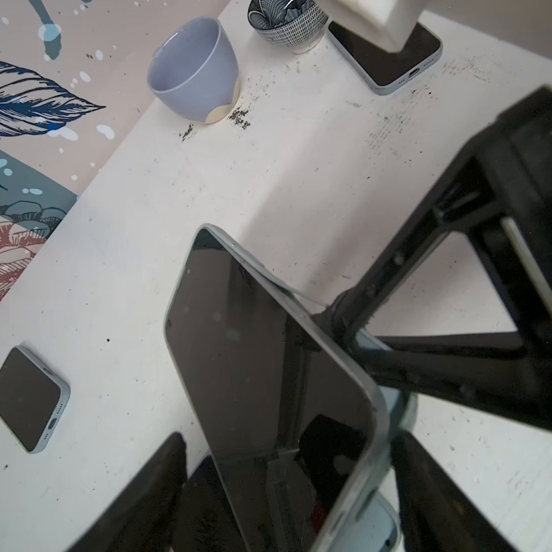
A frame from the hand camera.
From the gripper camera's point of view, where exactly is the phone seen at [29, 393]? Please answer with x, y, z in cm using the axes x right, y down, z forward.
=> (-31.8, 14.4, 38.3)
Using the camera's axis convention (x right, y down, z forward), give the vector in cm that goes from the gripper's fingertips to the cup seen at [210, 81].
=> (-9.1, -26.1, 27.9)
